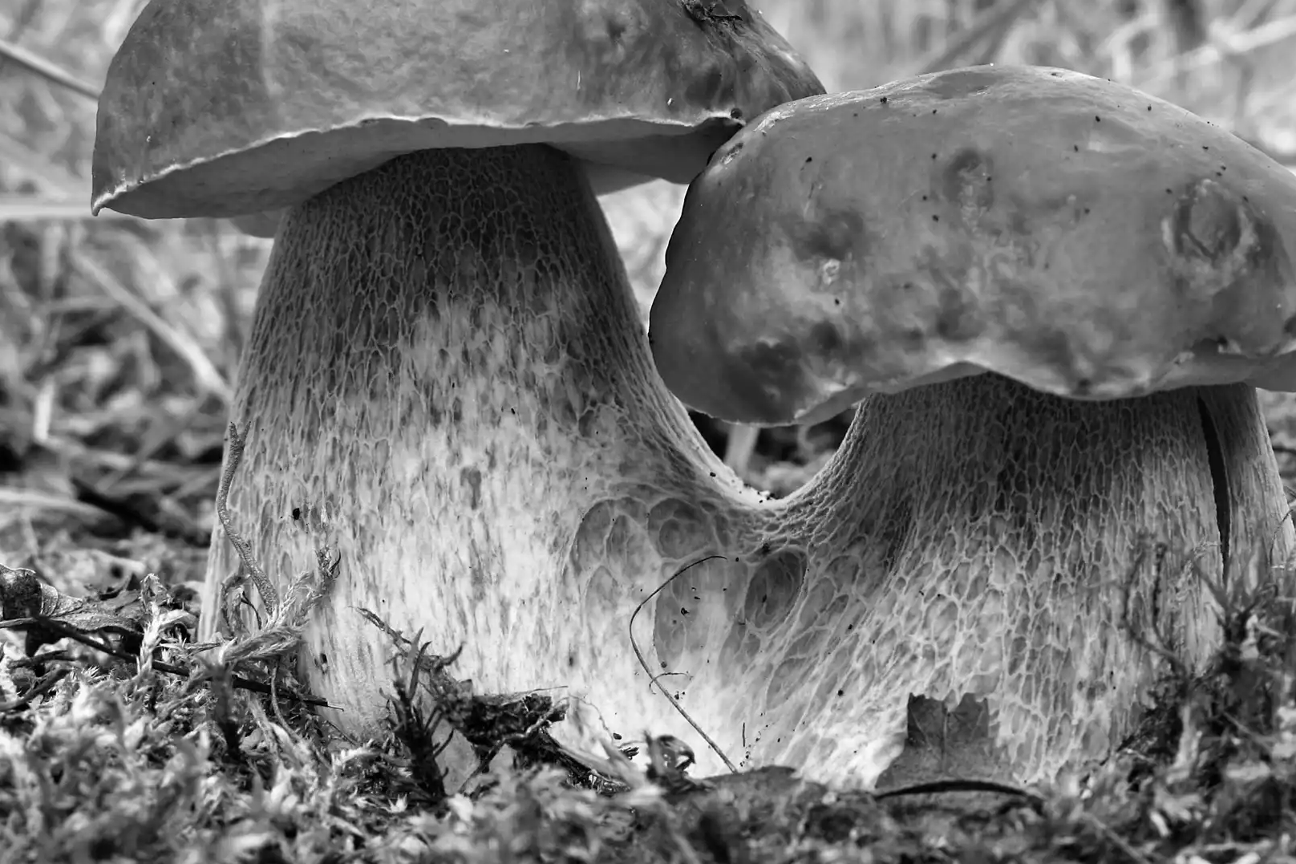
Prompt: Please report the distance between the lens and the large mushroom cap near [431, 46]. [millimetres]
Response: 244 mm

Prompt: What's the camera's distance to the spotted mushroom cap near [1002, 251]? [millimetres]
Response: 229 mm

